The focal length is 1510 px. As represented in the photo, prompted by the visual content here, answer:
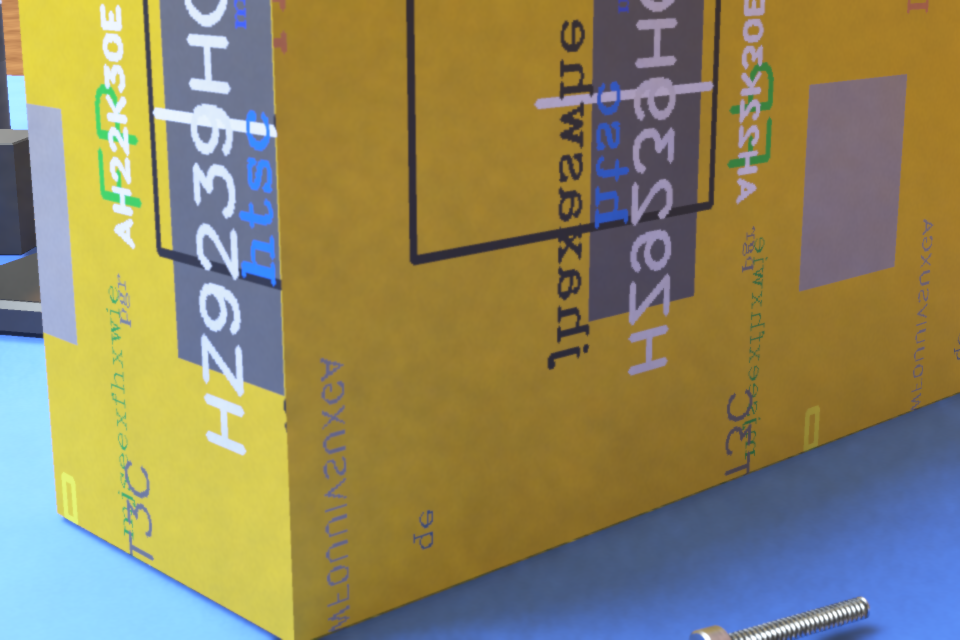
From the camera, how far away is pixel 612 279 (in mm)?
216

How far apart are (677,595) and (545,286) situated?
4.5 centimetres

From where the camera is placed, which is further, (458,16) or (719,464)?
(719,464)

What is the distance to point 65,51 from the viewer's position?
204 mm

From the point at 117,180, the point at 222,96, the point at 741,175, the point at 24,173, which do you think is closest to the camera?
the point at 222,96

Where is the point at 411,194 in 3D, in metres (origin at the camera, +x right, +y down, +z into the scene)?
(-0.008, -0.016, 0.187)

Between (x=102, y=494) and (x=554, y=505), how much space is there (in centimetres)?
6.5

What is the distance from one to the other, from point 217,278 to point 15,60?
4.283 meters

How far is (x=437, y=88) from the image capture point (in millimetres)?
187

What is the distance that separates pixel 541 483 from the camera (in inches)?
8.39

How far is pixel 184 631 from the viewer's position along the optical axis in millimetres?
193

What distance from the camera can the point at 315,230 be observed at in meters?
0.178

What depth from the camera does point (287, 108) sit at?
0.564 feet

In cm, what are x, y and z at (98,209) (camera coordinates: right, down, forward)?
(-5.2, -1.5, 20.5)

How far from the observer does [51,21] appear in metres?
0.206

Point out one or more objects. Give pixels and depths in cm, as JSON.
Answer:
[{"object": "bolt", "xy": [794, 623], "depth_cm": 18.6}]

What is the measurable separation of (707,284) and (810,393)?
0.037m

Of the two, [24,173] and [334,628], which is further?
[24,173]
